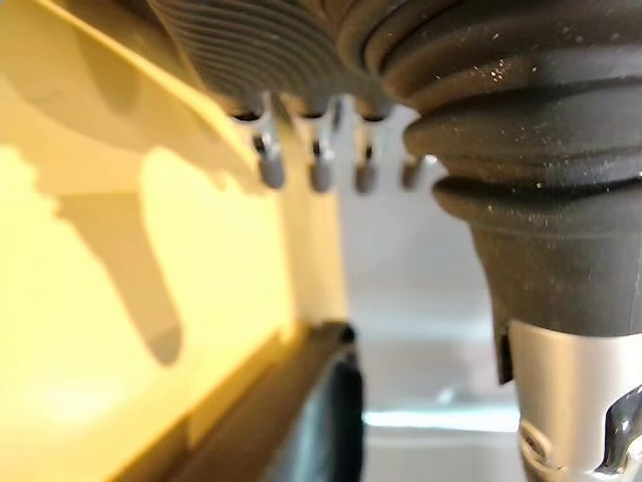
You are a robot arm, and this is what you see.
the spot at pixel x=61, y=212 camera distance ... 7.1cm
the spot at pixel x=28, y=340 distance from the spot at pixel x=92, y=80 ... 6.7cm
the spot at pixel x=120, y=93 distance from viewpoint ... 8.9cm
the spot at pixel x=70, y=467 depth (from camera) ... 6.9cm
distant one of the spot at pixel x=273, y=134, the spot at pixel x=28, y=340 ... the spot at pixel x=273, y=134
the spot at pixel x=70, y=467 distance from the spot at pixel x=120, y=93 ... 9.9cm
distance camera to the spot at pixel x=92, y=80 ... 8.0cm
